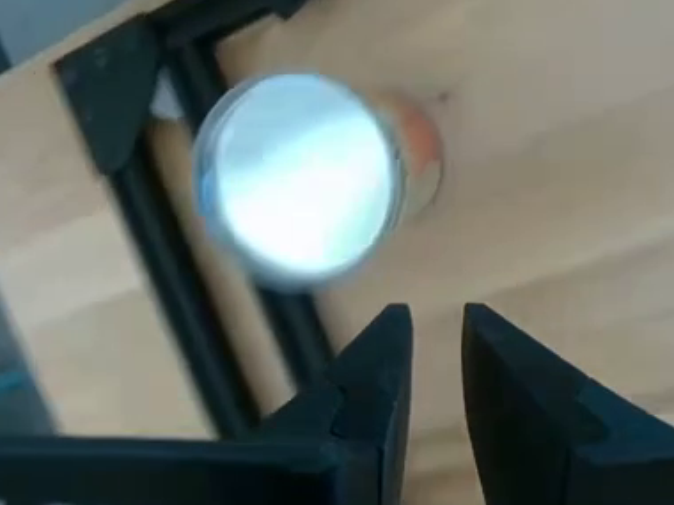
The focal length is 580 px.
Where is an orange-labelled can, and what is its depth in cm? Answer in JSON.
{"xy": [300, 179], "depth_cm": 17.8}
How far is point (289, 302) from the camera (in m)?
0.283
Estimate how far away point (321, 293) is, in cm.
29.0
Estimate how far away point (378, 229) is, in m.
0.175
